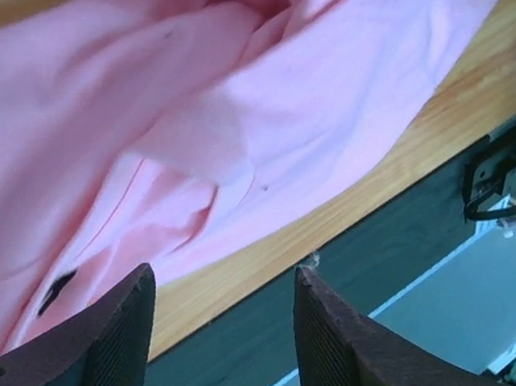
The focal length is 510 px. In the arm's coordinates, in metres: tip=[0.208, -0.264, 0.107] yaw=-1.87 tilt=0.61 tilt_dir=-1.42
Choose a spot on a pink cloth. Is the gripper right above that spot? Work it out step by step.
Pink cloth: at (143, 122)
Where the gripper would land: (136, 183)
Error right in the picture ≈ 0.005 m
Error up in the picture ≈ 0.024 m
Picture right, in the arm's axes = (cos(yaw), sin(yaw)) = (cos(-1.87), sin(-1.87)) = (-0.295, -0.956)
Picture up, in the arm's axes = (-sin(yaw), cos(yaw)) = (0.956, -0.295)
Move = error right × picture right + error up × picture up = 0.005 × (-0.295, -0.956) + 0.024 × (0.956, -0.295) = (0.021, -0.012) m
New position = tip + move = (0.208, -0.264) + (0.021, -0.012) = (0.229, -0.276) m
Distance to move = √(0.021² + (-0.012)²) = 0.024 m
Lined up (within 0.02 m)? 0.024 ≥ 0.02, so no
